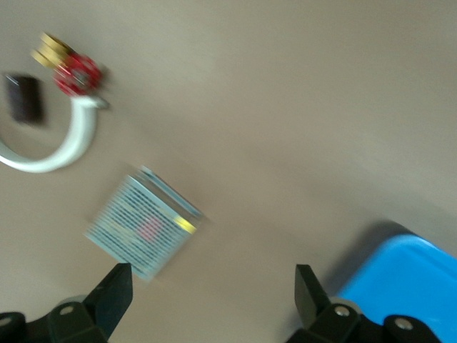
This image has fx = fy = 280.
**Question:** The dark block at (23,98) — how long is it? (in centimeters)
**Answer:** About 6.2 centimeters.

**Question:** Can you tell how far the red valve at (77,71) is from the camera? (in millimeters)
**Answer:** About 317 millimeters.

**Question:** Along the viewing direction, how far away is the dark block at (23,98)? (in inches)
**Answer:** About 13.7 inches.

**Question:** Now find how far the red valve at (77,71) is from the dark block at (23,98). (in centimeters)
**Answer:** About 9.5 centimeters.

